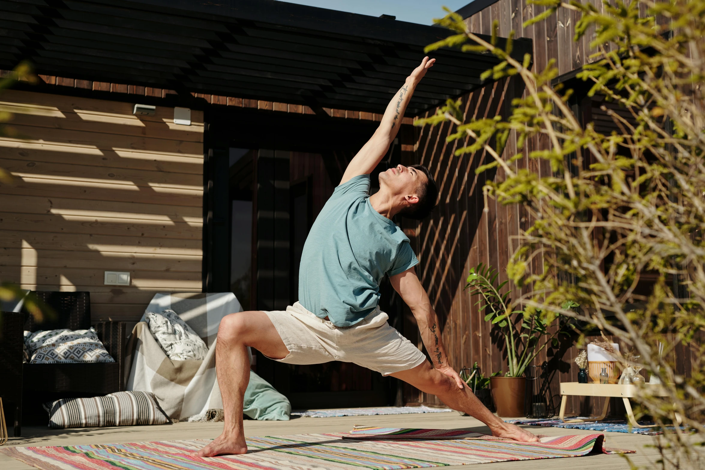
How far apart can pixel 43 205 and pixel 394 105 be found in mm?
3604

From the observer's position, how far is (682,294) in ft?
14.1

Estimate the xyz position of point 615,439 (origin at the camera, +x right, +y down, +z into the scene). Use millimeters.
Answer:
(1307, 1020, 3439)

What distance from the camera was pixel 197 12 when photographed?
4.52 metres

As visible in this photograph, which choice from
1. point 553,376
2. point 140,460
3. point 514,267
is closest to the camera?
point 514,267

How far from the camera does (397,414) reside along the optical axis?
215 inches

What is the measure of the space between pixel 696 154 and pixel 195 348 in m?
4.40

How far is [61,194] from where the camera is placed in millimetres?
5488

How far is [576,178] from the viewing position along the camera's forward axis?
113cm

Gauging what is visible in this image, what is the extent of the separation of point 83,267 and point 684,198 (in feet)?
16.7

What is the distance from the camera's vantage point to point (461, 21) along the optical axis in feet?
3.76

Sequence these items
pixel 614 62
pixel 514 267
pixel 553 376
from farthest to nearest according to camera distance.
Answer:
pixel 553 376 → pixel 614 62 → pixel 514 267

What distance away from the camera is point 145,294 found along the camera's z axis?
5648 millimetres

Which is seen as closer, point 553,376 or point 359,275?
point 359,275

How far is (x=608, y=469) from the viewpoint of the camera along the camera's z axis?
2.36 meters

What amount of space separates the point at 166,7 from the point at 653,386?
3.71m

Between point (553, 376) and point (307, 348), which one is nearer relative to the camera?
point (307, 348)

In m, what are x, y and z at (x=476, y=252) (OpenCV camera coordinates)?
(1.06, 0.15, 5.91)

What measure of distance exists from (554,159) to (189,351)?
4.34 metres

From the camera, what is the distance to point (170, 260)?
578cm

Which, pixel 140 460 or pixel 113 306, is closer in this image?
pixel 140 460

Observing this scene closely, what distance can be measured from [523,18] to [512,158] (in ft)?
15.7

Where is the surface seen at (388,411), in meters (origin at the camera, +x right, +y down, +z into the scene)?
(0.30, 1.46, 5.75)
